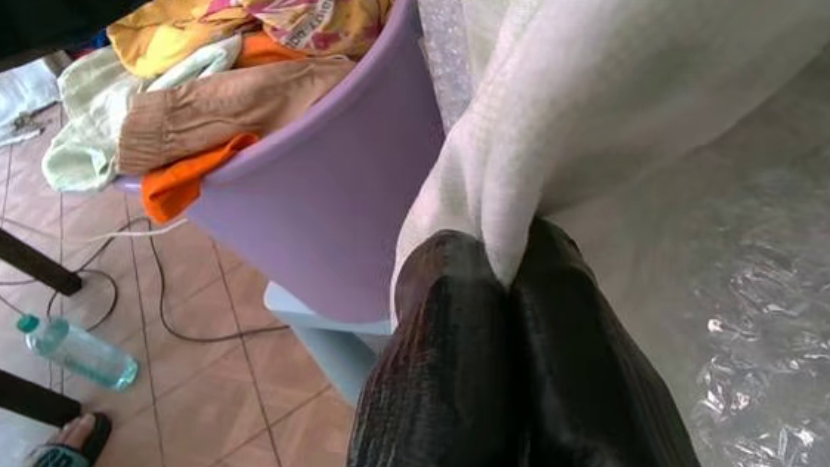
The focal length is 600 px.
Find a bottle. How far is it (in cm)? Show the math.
Pixel: (77, 348)
Endpoints: (67, 368), (86, 330)
Apparent span = √((86 - 67)² + (368 - 330)²) = 42 px
True span ≈ 7.3 cm
Depth = focal length · true span / apparent span = 600 · 7.3 / 42 = 104.3 cm
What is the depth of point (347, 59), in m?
0.461
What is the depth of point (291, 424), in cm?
97.2
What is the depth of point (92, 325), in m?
1.279
